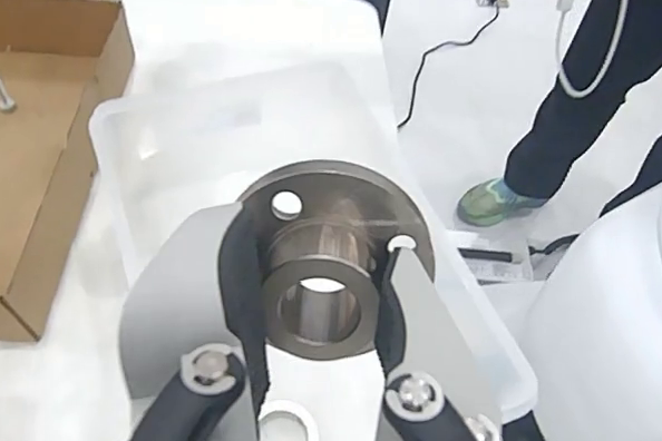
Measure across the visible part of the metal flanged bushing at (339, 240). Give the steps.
True span ≈ 4.9 cm
Edge pixels: (324, 160), (361, 352)
Span in pixels = √((361 - 324)² + (352 - 160)²) = 196 px
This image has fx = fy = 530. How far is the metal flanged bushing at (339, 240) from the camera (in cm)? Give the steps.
Distance from the camera = focal length × true span / span in pixels = 530 × 4.9 / 196 = 13.2 cm
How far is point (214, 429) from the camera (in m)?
0.086
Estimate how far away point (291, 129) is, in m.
0.459
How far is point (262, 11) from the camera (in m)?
0.604
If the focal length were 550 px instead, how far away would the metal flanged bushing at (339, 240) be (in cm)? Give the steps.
Distance from the camera = focal length × true span / span in pixels = 550 × 4.9 / 196 = 13.8 cm
